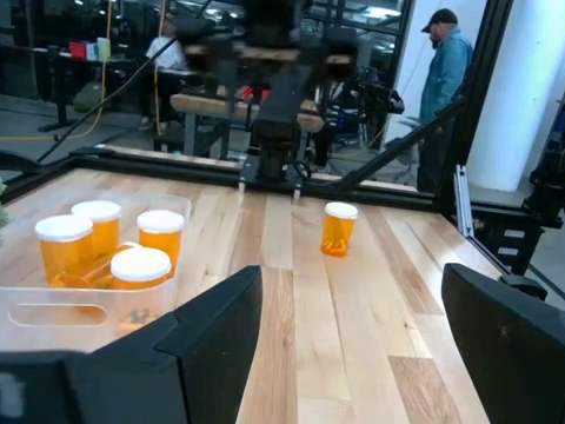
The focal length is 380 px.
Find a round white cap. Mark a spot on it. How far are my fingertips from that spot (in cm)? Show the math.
Where the fingertips would meet: pixel (357, 282), depth ≈ 11.0 cm
Round white cap: pixel (158, 222), depth ≈ 34.2 cm
Ahead = object depth - fingertip depth = 34.2 - 11.0 = 23.2 cm
Right of the fingertips ≈ -15.7 cm
Down from the fingertips ≈ -1.4 cm
Distance = sqrt(ahead^2 + right^2 + down^2) = sqrt(23.2^2 + (-15.7)^2 + (-1.4)^2) = 28.0 cm
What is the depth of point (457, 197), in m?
0.733
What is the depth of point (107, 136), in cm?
325.5
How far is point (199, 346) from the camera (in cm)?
6.7
